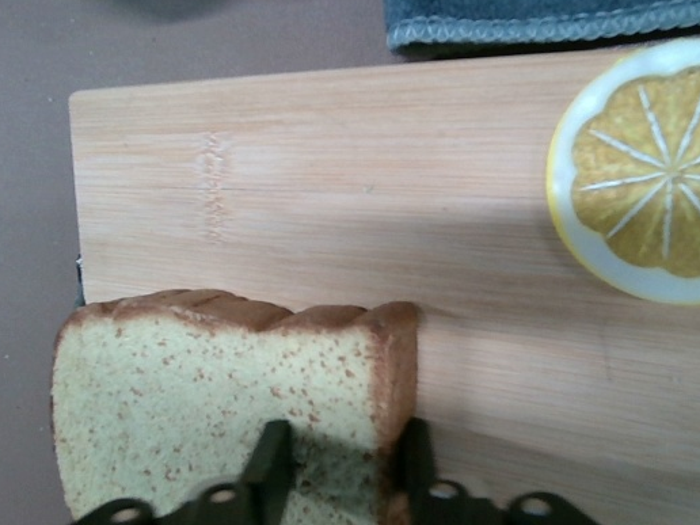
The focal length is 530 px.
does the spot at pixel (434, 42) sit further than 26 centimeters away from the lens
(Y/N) N
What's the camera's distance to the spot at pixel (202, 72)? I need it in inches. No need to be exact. 7
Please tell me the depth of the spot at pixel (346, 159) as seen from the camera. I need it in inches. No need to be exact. 6
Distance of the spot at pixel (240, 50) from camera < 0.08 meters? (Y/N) N
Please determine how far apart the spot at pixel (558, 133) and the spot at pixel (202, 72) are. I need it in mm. 125
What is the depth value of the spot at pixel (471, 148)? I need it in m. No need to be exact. 0.14
